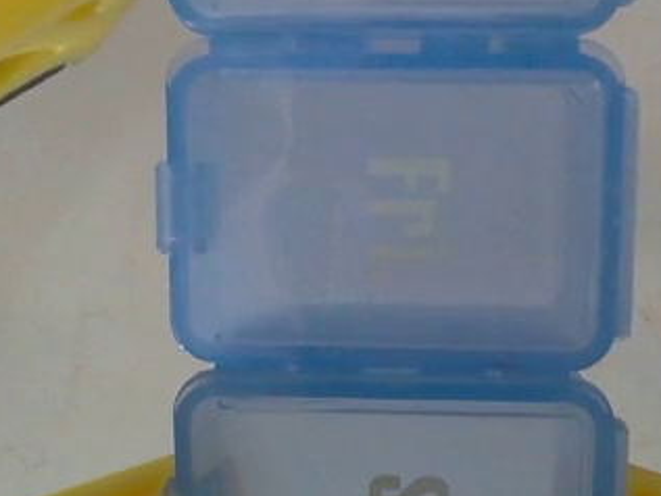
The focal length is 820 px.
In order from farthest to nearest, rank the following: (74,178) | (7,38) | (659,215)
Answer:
(74,178)
(659,215)
(7,38)

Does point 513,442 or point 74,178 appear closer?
point 513,442

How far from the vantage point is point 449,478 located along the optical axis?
0.226ft

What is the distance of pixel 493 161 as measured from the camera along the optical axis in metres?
0.066

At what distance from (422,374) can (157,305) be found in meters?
0.214

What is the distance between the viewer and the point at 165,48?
0.284 meters

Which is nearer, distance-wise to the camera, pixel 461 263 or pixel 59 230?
pixel 461 263

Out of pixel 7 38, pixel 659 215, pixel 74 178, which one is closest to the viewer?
pixel 7 38

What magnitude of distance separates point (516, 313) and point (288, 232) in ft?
0.066

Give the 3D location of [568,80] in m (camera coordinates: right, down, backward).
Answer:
(0.019, -0.014, -0.065)

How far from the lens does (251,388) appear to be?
7.1cm

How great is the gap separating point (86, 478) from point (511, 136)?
0.252 metres

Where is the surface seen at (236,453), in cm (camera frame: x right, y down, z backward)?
(-0.8, 1.7, -7.1)

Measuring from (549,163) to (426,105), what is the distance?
0.036ft

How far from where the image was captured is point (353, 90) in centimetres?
6.7

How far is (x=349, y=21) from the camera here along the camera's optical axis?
66 millimetres

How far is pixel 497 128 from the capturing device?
66 mm

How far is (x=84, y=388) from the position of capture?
0.944 feet

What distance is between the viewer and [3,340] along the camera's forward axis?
31.4cm

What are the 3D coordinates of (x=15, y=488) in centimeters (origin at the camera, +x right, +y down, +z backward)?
(-11.1, 8.5, -30.2)

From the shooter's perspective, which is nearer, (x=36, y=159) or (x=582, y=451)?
(x=582, y=451)

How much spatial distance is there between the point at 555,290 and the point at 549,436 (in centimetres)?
1.2
